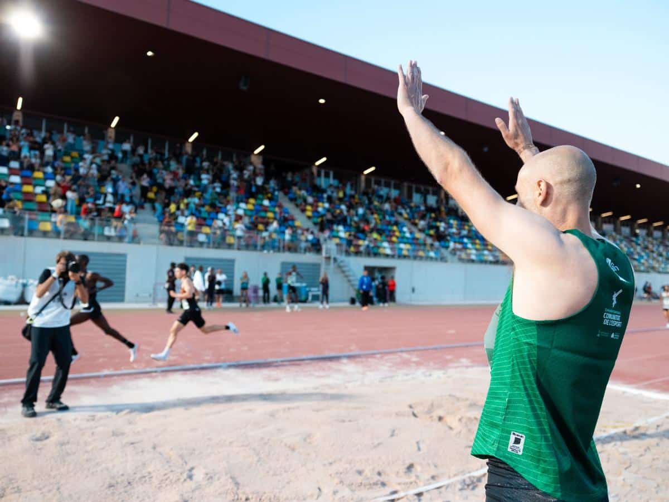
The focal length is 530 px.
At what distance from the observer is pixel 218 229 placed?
2448cm

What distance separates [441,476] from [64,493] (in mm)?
2931

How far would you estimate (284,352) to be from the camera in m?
11.3

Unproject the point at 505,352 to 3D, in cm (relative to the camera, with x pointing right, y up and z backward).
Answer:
(57, -34, -177)

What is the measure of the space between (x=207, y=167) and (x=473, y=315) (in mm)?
16950

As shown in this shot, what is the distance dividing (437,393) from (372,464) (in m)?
3.18

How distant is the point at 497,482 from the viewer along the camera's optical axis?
1.78 metres

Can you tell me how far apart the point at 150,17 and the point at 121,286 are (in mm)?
10622

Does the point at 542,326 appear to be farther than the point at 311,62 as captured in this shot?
No

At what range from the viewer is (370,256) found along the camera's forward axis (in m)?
30.1

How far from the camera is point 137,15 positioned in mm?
17016

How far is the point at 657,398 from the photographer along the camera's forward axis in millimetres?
7910

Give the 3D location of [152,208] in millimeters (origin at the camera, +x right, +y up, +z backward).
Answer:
(-8783, 2058, -25641)

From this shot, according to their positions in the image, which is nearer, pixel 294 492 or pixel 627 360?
pixel 294 492

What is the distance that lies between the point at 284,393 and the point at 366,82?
17.5 m

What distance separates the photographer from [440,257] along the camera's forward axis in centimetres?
3322

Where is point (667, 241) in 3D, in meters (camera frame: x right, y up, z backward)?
(37.90, 1.11, -60.47)

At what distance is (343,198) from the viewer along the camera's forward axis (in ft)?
116

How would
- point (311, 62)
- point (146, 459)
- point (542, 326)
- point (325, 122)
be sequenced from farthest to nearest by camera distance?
point (325, 122) > point (311, 62) > point (146, 459) > point (542, 326)

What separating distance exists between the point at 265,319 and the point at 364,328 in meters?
3.80

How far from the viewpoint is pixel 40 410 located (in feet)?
20.3

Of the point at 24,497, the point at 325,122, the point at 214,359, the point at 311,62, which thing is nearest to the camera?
the point at 24,497

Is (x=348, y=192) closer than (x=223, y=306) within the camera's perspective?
No
